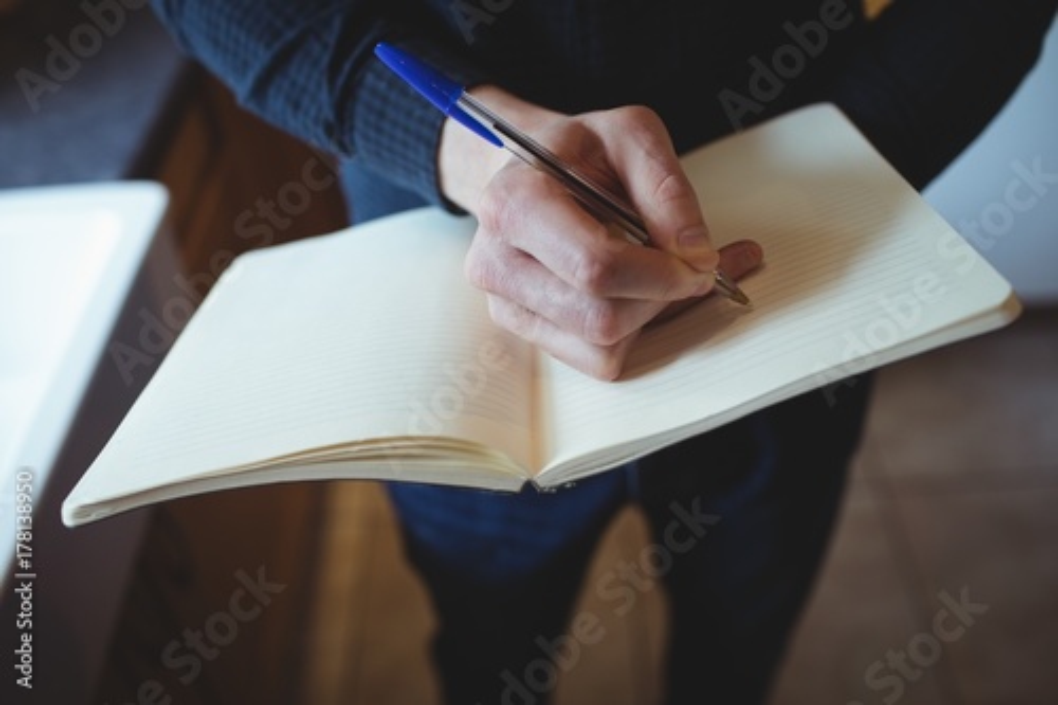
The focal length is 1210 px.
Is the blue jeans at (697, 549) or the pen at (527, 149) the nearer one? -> The pen.
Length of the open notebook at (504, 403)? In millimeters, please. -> About 296 millimeters.
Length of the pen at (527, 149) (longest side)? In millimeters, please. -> About 141 millimeters.
